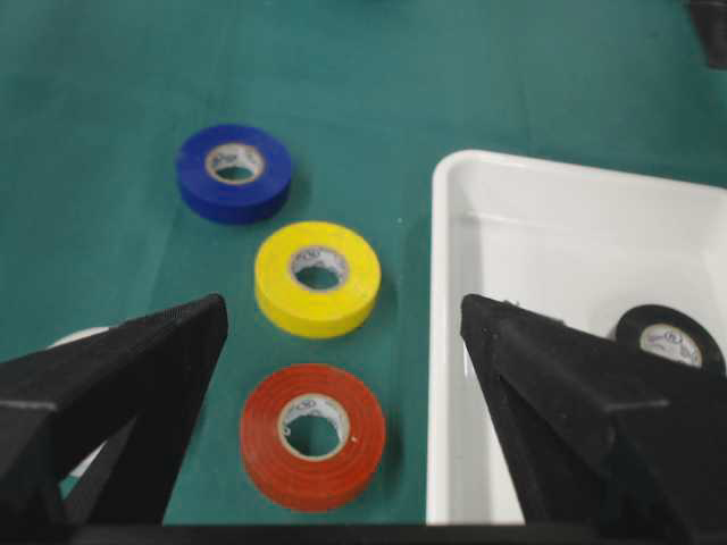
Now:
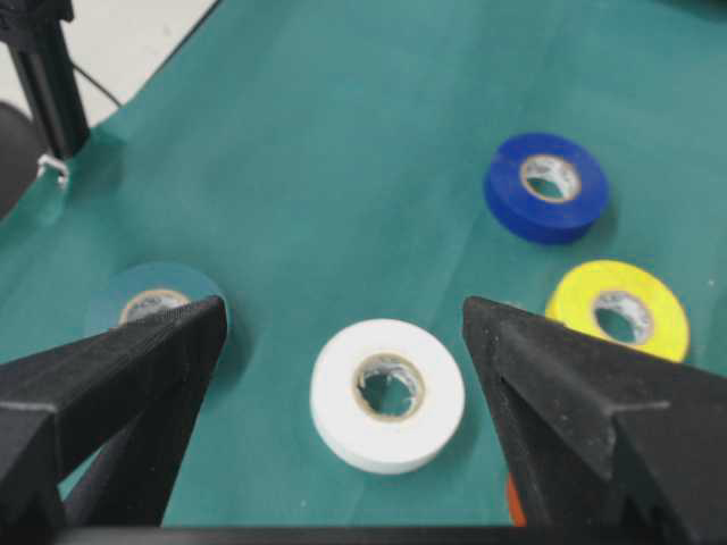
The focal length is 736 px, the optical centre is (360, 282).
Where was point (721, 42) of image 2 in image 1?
[378, 16]
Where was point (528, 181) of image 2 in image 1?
[218, 171]
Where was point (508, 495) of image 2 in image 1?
[243, 455]
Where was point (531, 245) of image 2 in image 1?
[231, 228]
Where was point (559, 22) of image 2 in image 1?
[227, 25]
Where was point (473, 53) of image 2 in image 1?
[148, 68]
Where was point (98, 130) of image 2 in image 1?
out of view
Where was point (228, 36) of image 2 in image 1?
out of view
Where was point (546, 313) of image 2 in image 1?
[255, 284]
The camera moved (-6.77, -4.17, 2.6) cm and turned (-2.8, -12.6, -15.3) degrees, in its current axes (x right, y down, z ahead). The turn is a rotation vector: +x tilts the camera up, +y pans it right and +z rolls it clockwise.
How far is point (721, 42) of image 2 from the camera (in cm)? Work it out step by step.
Match in image 1: (378, 16)
Lens distortion: small
Corrected for the turn = (378, 16) rotated by (2.8, 12.6, 15.3) degrees = (624, 0)
Disparity in x = 624 - 721 = -97 px
Pixels from centre = 624 - 360 = 264 px
Depth = (focal length * move right - pixels from centre * move ahead) / disparity = (736 * (-6.77) - 264 * 2.6) / (-97) = (-4982.72 - 686.4) / (-97) = -5669.12 / (-97) = 58.4 cm
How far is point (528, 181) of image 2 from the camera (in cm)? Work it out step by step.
Match in image 1: (218, 171)
Lens distortion: small
Corrected for the turn = (218, 171) rotated by (2.8, 12.6, 15.3) degrees = (418, 124)
Disparity in x = 418 - 528 = -110 px
Pixels from centre = 418 - 360 = 58 px
Depth = (focal length * move right - pixels from centre * move ahead) / disparity = (736 * (-6.77) - 58 * 2.6) / (-110) = (-4982.72 - 150.8) / (-110) = -5133.52 / (-110) = 46.7 cm
